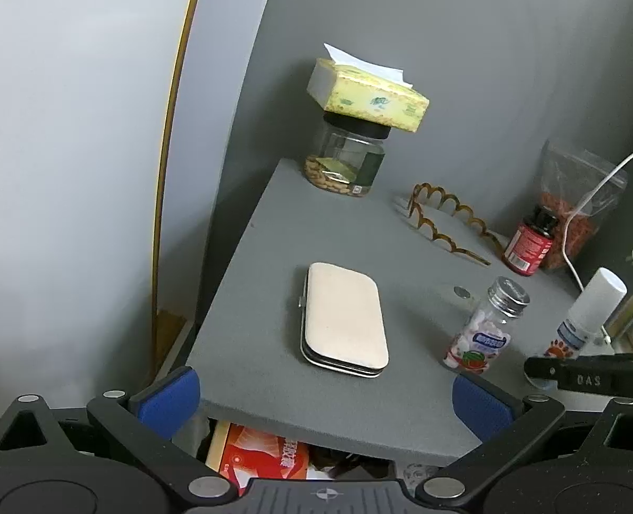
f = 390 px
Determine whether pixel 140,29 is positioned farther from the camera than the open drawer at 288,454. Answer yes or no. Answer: no
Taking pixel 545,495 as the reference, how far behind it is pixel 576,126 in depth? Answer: By about 47.8 cm.
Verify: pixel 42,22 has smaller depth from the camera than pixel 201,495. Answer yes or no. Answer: no
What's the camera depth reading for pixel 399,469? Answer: 23.3 cm.
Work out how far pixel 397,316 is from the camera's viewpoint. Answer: Its depth is about 34.1 cm.
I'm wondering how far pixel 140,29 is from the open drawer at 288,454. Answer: I get 37.5 cm.
